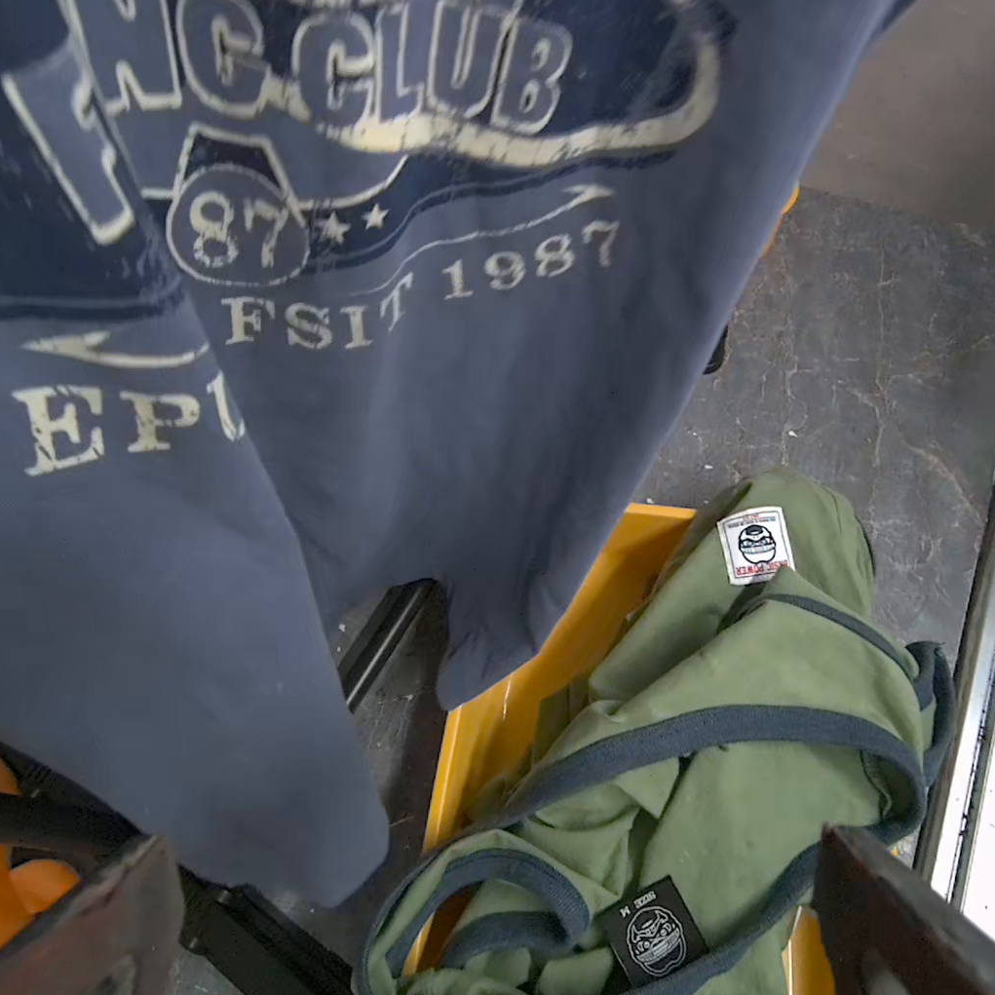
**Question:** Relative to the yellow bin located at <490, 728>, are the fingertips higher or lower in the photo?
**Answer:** lower

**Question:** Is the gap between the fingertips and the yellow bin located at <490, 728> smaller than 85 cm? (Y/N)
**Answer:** Y

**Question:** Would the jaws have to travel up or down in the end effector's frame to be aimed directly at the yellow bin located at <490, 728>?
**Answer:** down

